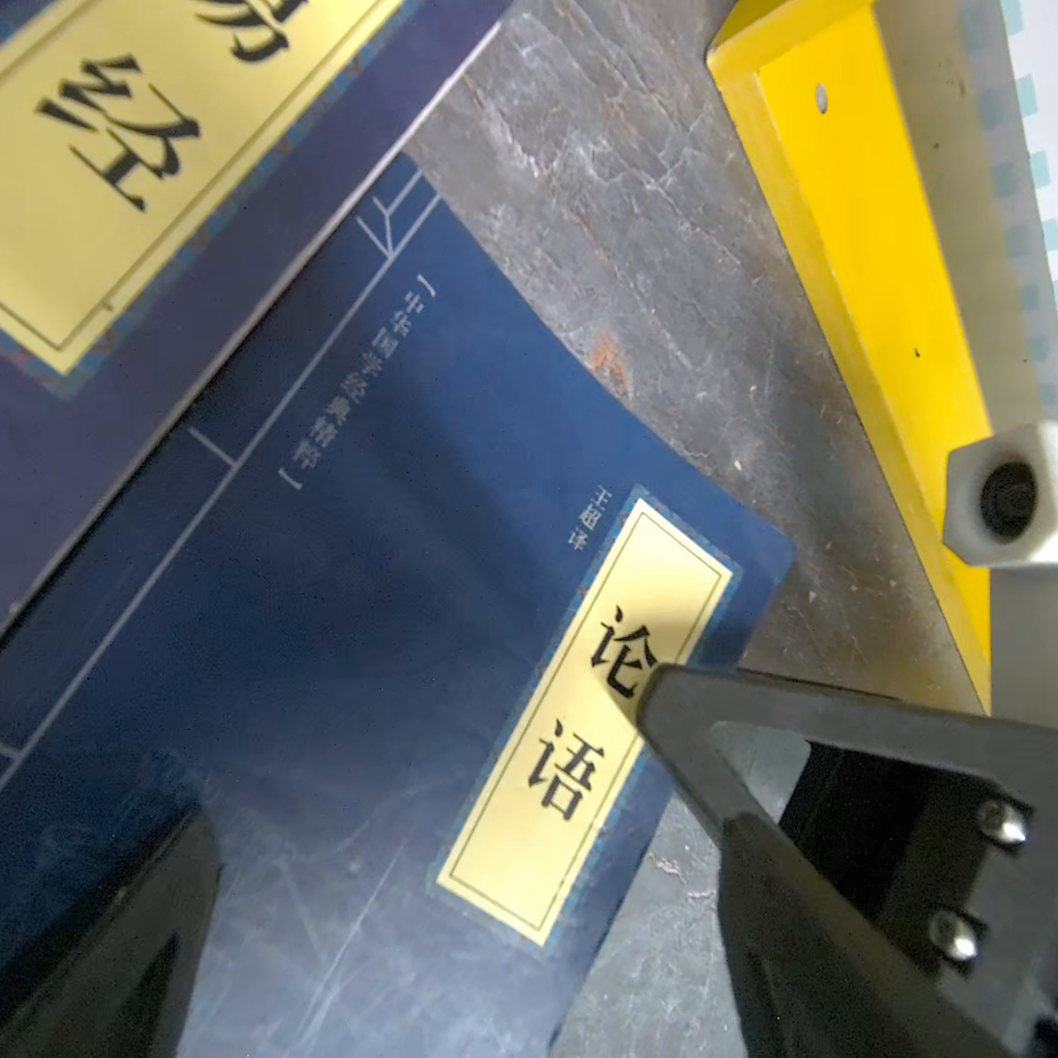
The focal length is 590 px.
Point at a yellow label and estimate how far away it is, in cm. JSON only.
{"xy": [656, 589], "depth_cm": 13.6}
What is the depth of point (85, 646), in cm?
8.9
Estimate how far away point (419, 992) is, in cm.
11.2
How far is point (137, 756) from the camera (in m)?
0.09
